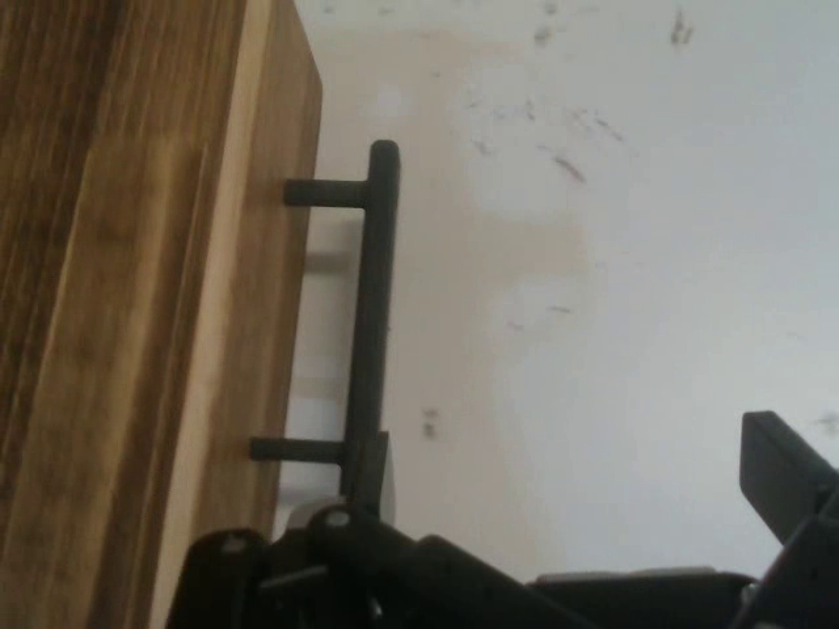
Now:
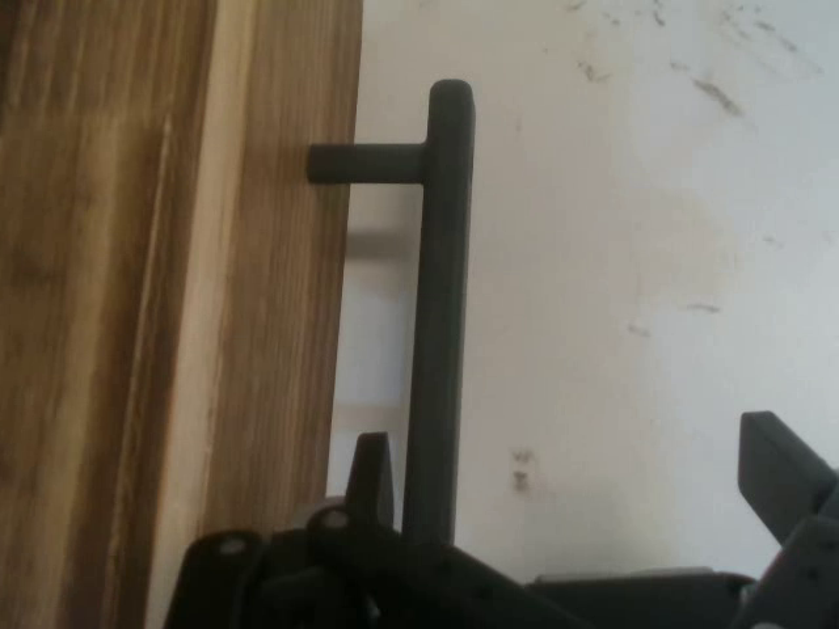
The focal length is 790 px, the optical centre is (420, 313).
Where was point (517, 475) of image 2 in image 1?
[426, 425]
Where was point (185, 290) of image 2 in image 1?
[211, 250]
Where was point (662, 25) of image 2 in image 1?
[532, 120]
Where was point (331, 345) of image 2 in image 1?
[290, 330]
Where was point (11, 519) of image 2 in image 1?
[92, 385]
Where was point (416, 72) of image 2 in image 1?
[359, 143]
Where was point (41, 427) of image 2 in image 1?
[115, 328]
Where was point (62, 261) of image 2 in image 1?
[132, 228]
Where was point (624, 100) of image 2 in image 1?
[506, 168]
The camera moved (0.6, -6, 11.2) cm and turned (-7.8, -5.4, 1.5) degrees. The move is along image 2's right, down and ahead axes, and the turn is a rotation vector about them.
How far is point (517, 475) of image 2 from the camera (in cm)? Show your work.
Match in image 1: (426, 425)
Lens distortion: small
Corrected for the turn = (426, 425) rotated by (7.8, 5.4, -1.5) degrees = (502, 316)
Parallax in y = 316 − 475 = -159 px
Pixels from centre = 316 − 313 = 3 px
Depth = (focal length × move down − pixels from centre × move ahead) / parallax = (790 × (-6) − 3 × 11.2) / (-159) = (-4740 − 33.6) / (-159) = -4773.6 / (-159) = 30.0 cm
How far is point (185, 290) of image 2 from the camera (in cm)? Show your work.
Match in image 1: (211, 250)
Lens distortion: small
Corrected for the turn = (211, 250) rotated by (7.8, 5.4, -1.5) degrees = (283, 147)
Parallax in y = 147 − 290 = -143 px
Pixels from centre = 147 − 313 = -166 px
Depth = (focal length × move down − pixels from centre × move ahead) / parallax = (790 × (-6) − (-166) × 11.2) / (-143) = (-4740 − (-1859.2)) / (-143) = -2880.8 / (-143) = 20.1 cm
